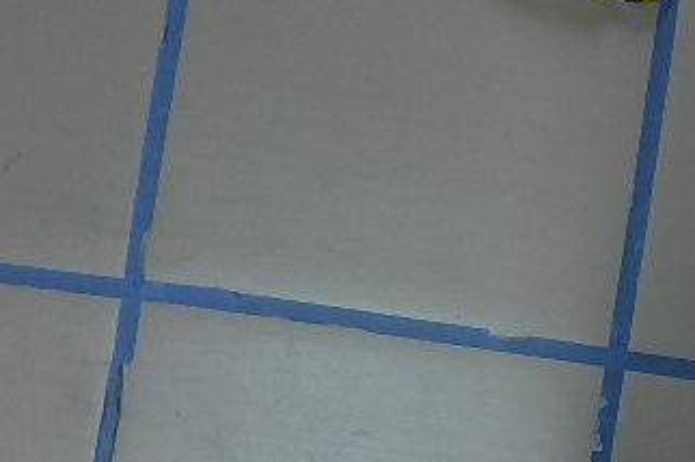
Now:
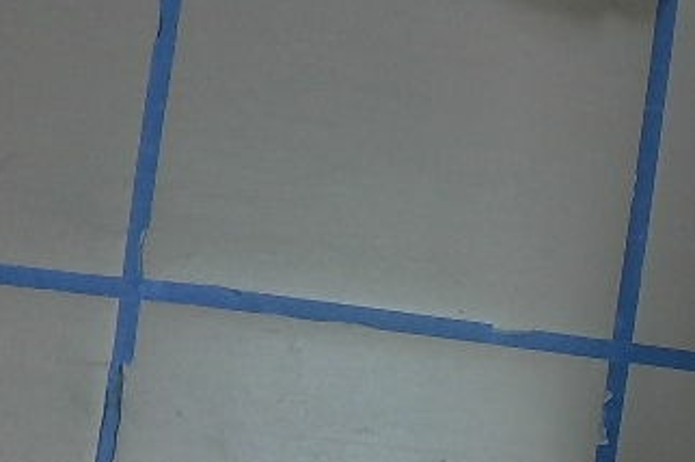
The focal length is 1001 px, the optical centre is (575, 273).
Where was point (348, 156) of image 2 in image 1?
[349, 162]
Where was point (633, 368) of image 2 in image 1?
[629, 375]
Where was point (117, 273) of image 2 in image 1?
[119, 274]
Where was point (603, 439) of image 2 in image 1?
[597, 445]
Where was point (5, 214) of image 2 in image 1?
[9, 215]
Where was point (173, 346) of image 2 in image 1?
[173, 347]
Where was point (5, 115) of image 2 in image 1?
[11, 116]
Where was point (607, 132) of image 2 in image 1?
[606, 142]
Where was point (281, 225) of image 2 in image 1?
[282, 229]
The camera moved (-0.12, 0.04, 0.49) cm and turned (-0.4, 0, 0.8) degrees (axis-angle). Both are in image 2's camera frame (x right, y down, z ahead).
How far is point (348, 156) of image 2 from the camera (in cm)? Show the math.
Match in image 1: (349, 162)
Lens distortion: small
Without the rotation = (349, 162) rotated by (0.4, 0, -0.8) degrees = (347, 158)
Parallax in y = 158 - 156 = 2 px, too small to triangulate
Depth by eye ≈ 49.2 cm
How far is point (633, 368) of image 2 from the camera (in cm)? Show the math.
Match in image 1: (629, 375)
Lens distortion: small
Without the rotation = (629, 375) rotated by (0.4, 0, -0.8) degrees = (630, 367)
Parallax in x = 630 - 633 = -3 px, too small to triangulate
Depth by eye ≈ 49.5 cm
